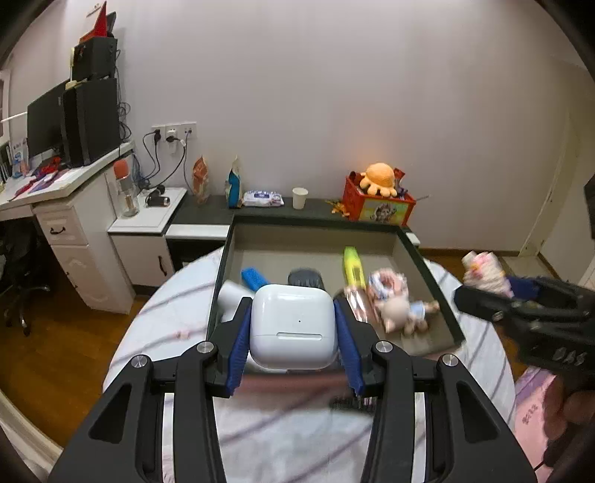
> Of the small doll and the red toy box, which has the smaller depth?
The small doll.
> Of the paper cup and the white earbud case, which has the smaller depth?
The white earbud case.
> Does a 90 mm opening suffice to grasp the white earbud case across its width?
Yes.
